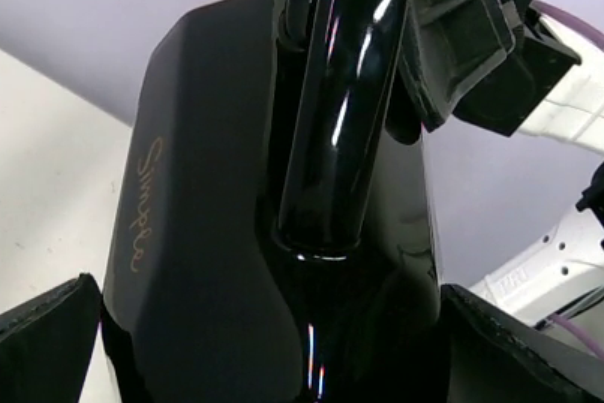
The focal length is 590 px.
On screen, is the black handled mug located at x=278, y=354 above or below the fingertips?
In the photo, the black handled mug located at x=278, y=354 is below the fingertips.

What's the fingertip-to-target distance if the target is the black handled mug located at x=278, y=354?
Looks like 4.5 centimeters.

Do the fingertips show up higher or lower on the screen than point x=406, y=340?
The fingertips are higher in the photo.

